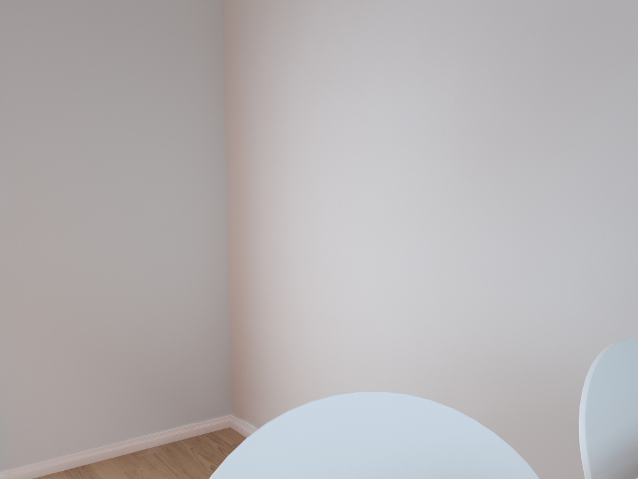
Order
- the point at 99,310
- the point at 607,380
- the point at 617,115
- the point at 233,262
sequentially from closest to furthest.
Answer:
the point at 607,380, the point at 617,115, the point at 99,310, the point at 233,262

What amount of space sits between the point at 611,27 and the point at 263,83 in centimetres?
152

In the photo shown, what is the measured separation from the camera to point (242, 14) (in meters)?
2.61

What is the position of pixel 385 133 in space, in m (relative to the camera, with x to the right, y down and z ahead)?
(0.28, -0.33, 1.84)

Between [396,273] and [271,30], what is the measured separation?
125cm

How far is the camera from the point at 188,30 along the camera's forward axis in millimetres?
2674

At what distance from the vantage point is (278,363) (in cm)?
245

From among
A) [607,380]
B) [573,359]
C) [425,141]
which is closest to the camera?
[607,380]

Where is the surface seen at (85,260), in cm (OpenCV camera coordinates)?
(-95, 12, 242)

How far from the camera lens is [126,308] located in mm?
2526

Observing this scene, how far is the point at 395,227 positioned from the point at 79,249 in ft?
4.62

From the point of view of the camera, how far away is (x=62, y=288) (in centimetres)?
237

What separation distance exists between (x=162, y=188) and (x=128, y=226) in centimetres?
24

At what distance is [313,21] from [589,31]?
1.13 metres

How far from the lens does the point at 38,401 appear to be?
2324 millimetres

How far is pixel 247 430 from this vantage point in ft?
8.79

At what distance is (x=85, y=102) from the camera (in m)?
2.41

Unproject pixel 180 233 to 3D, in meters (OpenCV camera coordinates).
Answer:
(-0.59, 0.00, 2.67)

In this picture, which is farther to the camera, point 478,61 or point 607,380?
point 478,61

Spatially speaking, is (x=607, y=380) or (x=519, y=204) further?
(x=519, y=204)

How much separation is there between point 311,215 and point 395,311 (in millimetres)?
569

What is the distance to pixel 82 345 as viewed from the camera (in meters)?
2.42

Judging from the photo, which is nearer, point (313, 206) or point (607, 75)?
point (607, 75)
